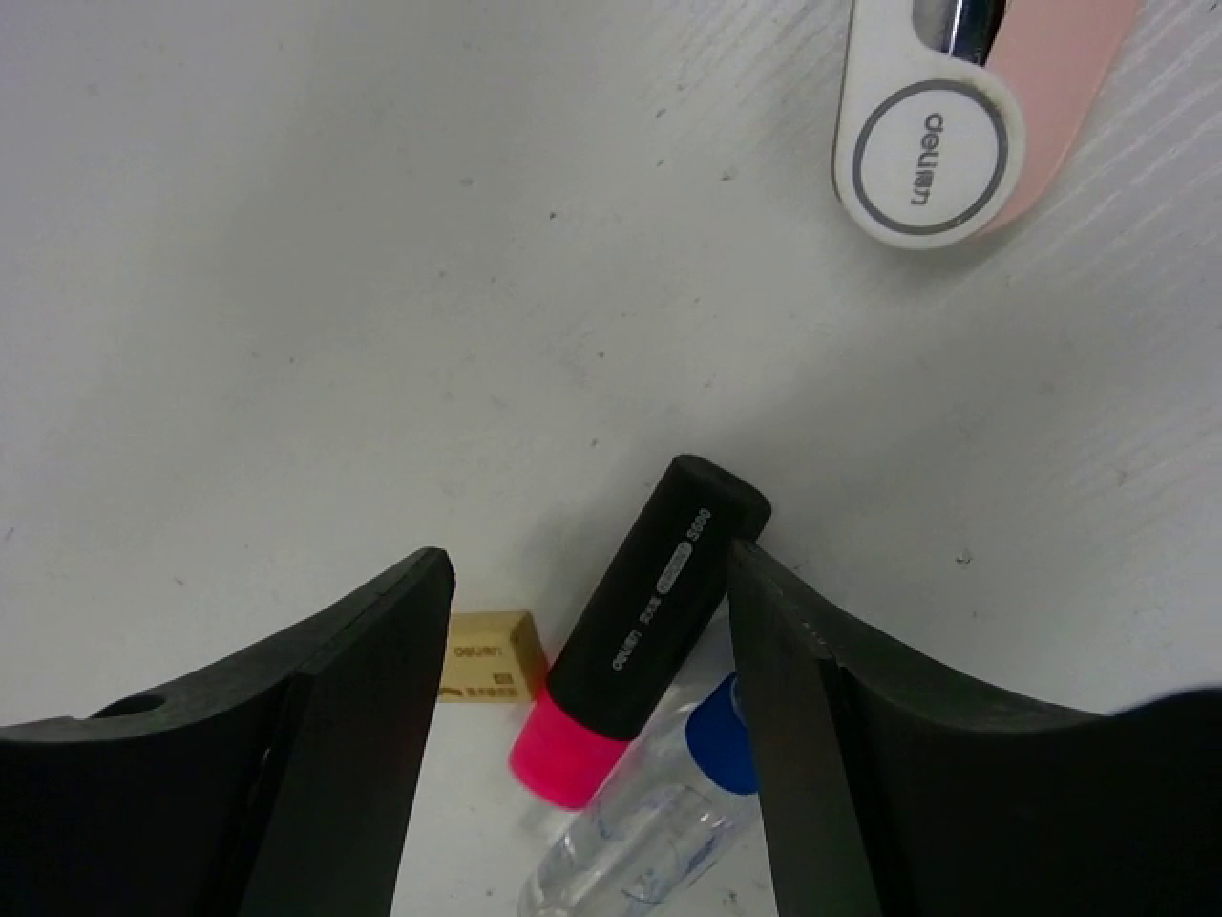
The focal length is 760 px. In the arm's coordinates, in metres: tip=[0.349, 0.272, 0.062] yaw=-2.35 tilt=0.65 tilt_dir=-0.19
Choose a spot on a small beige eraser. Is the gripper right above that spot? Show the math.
Small beige eraser: at (493, 654)
Spot straight below the gripper: (632, 515)
Gap right in the image ≈ -0.038 m
Gap up in the image ≈ -0.044 m
Image right, in the arm's axes = (cos(yaw), sin(yaw)) = (cos(-2.35), sin(-2.35)) = (-0.703, -0.711)
Image up, in the arm's axes = (-sin(yaw), cos(yaw)) = (0.711, -0.703)
Move = gap right * image right + gap up * image up = -0.038 * (-0.703, -0.711) + (-0.044) * (0.711, -0.703) = (-0.005, 0.058) m
Goal = tip + move = (0.349, 0.272) + (-0.005, 0.058) = (0.344, 0.330) m
Length of the move = sqrt((-0.005)^2 + 0.058^2) = 0.058 m
Lined up (within 0.02 m)? 0.058 >= 0.02, so no
